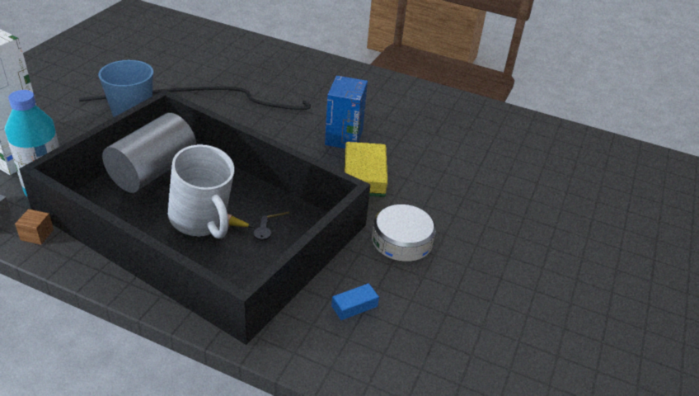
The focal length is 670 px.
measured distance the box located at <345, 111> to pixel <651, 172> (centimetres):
51.2
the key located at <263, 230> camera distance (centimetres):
91.6
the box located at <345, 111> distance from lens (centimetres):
104.6
